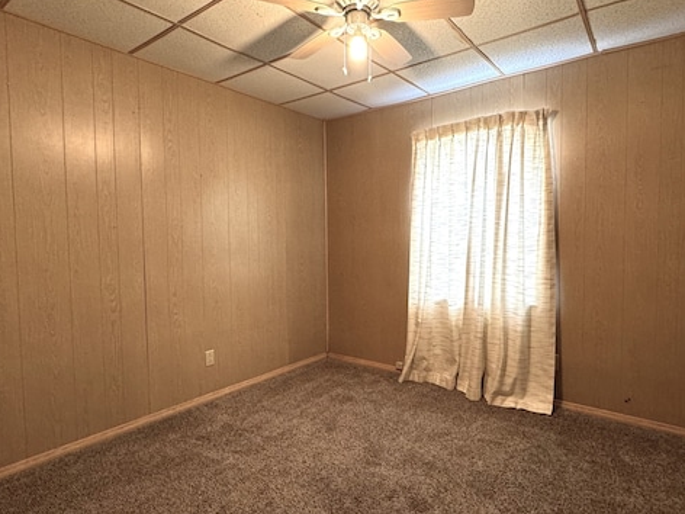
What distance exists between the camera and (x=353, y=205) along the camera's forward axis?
3672mm

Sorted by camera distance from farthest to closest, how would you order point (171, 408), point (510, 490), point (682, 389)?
point (171, 408), point (682, 389), point (510, 490)

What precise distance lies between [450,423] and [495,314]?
83 cm

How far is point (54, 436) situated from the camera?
7.60ft

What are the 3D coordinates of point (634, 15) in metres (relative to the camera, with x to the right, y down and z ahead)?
(1.55, -1.28, 1.89)

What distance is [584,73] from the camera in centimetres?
238

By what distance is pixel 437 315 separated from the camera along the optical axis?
10.1 feet

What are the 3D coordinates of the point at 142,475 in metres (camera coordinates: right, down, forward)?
(-1.00, 1.11, 2.06)

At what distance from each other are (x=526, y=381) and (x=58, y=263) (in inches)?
119

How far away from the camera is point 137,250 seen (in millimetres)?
2639

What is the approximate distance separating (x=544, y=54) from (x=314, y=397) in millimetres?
2866

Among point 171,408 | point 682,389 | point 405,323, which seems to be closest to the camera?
point 682,389

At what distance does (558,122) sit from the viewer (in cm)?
250

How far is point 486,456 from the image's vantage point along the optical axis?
6.67 feet

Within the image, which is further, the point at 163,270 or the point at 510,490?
the point at 163,270

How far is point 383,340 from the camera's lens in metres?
3.51

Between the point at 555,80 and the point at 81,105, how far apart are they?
2977 mm

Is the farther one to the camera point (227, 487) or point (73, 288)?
point (73, 288)

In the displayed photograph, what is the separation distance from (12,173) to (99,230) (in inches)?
18.7

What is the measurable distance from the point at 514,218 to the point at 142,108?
8.56 ft

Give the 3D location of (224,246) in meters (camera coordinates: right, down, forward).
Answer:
(-0.91, -0.09, 3.11)

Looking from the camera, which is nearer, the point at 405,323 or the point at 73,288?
the point at 73,288

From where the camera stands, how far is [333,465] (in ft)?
6.68
